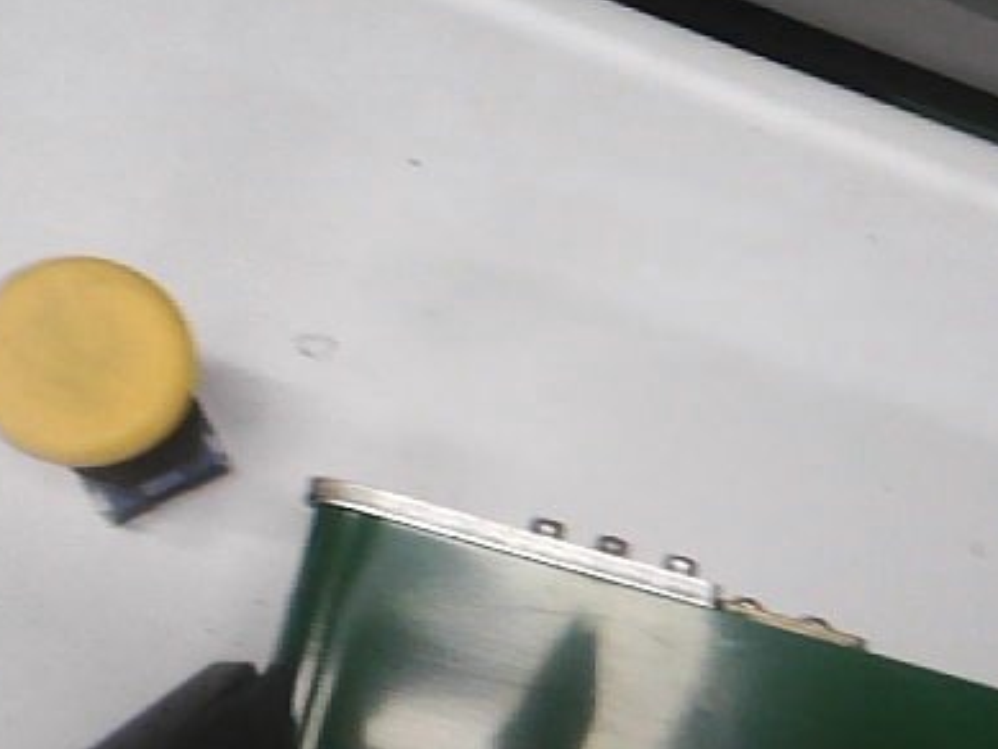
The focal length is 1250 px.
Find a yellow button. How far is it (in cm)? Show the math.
Pixel: (80, 345)
Endpoints: (83, 257), (83, 465)
Size in the image = 465 − 257 = 208 px
Actual size ≈ 3.8 cm
Distance = focal length × actual size ÷ size in the image = 1250 × 3.8 ÷ 208 = 22.8 cm
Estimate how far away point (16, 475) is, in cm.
28.5
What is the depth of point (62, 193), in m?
0.30
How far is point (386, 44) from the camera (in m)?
0.33
